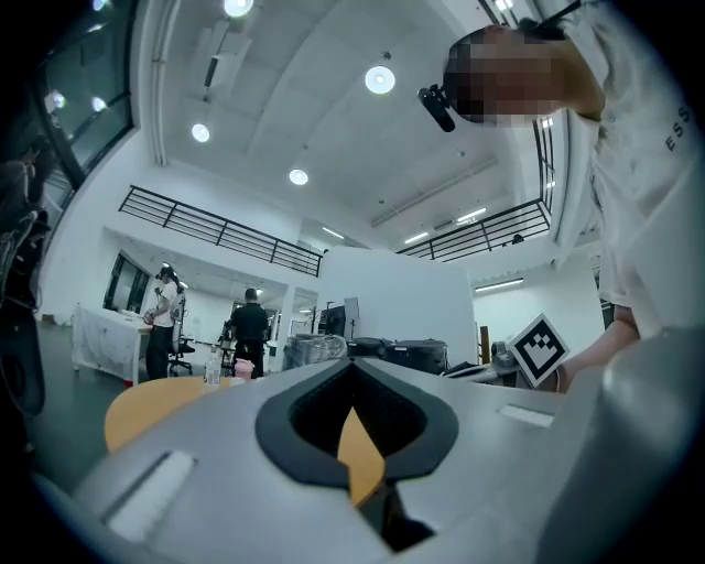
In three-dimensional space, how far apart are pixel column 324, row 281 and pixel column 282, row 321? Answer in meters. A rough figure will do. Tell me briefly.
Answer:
Straight line: 1.7 m.
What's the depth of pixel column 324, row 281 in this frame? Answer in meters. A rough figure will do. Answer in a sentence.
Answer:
I'd say 4.9 m.
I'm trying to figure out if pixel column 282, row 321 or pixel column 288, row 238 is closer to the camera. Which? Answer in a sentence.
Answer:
The nearer one is pixel column 282, row 321.
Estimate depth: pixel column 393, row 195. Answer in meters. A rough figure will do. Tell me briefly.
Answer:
Close to 5.9 m.
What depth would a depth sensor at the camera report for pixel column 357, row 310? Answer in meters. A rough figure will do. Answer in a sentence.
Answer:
I'd say 2.9 m.
